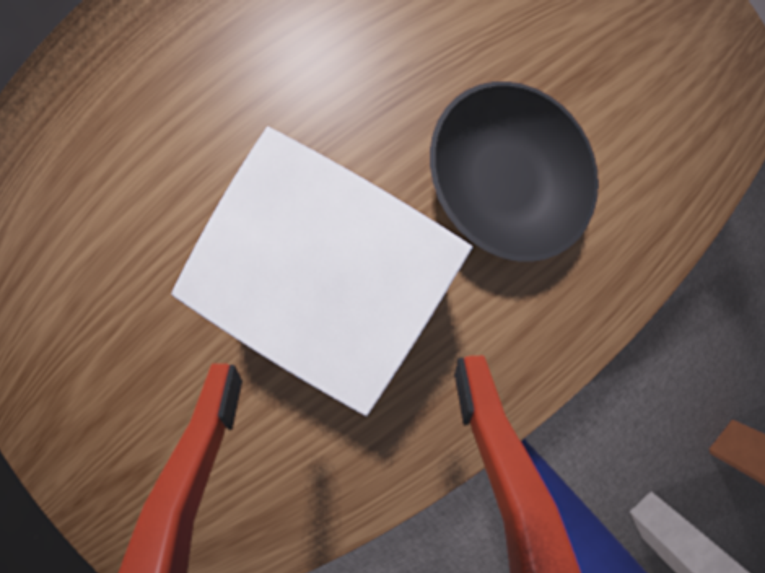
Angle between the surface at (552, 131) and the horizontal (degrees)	53
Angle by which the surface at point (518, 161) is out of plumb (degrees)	90
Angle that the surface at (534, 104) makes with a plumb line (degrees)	28
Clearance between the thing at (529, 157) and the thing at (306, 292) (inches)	0.5
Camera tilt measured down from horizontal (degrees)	86
